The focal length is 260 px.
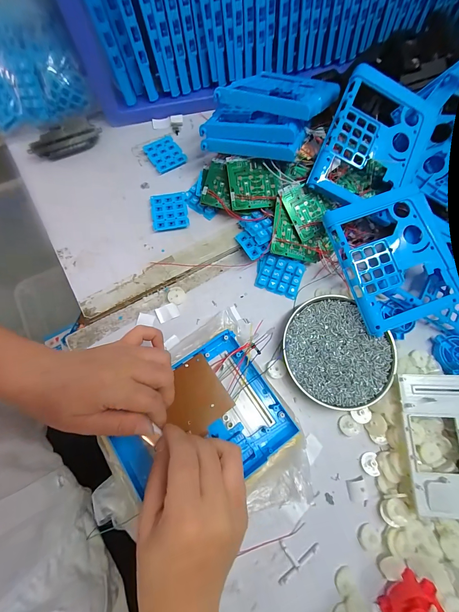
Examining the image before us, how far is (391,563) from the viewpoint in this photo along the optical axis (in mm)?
275

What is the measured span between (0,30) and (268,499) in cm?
69.5

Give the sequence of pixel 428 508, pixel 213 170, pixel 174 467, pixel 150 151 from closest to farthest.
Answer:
pixel 174 467
pixel 428 508
pixel 213 170
pixel 150 151

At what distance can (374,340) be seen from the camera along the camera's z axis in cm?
32.9

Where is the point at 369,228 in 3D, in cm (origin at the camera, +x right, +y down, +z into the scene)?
(20.2, -11.1, 38.0)

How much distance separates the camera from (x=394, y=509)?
0.927 ft

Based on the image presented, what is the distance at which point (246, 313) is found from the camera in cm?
35.7

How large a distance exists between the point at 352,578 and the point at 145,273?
16.16 inches

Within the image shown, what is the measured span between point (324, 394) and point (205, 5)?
531 millimetres

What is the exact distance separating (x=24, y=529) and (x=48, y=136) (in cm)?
47.9

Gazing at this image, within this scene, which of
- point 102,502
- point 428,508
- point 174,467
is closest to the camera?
point 174,467

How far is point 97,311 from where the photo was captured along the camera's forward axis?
0.331 metres

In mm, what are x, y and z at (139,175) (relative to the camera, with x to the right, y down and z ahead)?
(-140, -203, 409)

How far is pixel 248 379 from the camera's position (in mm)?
297

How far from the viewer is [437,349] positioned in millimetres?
345

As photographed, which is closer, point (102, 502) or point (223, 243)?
point (102, 502)

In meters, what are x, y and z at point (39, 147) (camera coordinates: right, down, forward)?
(-0.282, -0.234, 0.391)

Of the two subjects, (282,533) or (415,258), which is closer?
(282,533)

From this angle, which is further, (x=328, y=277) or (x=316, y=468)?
(x=328, y=277)

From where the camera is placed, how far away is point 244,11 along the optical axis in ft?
1.209

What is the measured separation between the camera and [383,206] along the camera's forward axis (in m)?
0.332

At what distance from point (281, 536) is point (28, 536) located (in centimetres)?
23.7

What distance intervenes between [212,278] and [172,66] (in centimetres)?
33.7
